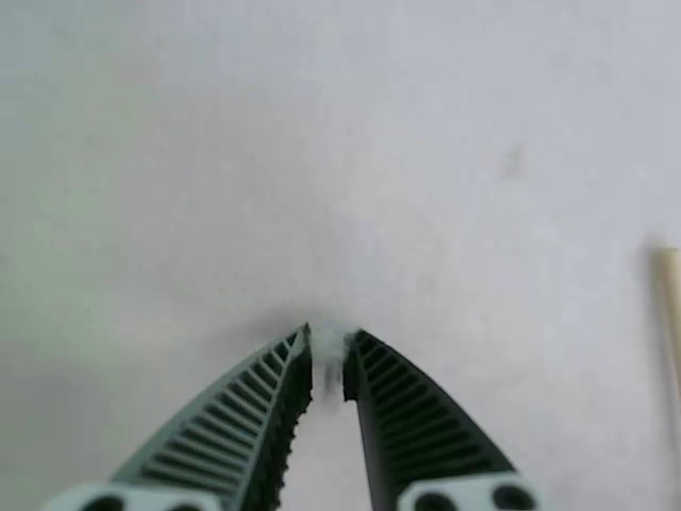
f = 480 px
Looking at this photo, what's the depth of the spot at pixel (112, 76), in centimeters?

Approx. 12.4 cm

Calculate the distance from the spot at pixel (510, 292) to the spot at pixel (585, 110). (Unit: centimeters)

Approx. 5.3 cm

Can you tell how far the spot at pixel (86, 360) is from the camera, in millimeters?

Approx. 139 mm

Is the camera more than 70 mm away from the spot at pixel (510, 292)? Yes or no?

Yes

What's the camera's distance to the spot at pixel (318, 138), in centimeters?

Approx. 12.8 cm

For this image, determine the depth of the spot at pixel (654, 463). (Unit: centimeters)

Approx. 15.1 cm

